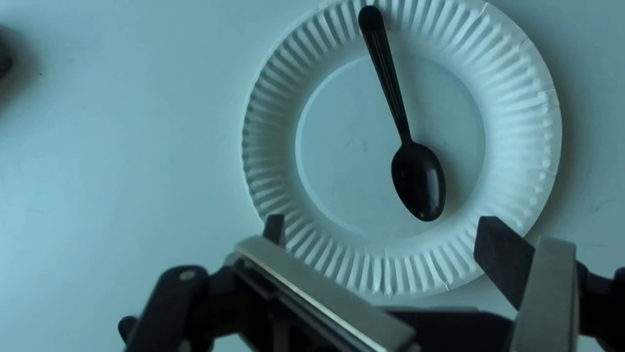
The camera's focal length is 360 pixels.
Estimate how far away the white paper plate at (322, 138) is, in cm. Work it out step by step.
Real size ≈ 22.2 cm
Edge pixels: (242, 151), (559, 151)
Apparent size = 559 - 242 = 317 px
Depth = focal length · real size / apparent size = 360 · 22.2 / 317 = 25.2 cm
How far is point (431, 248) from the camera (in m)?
0.269
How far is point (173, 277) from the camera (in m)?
0.101
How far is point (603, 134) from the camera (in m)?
0.250
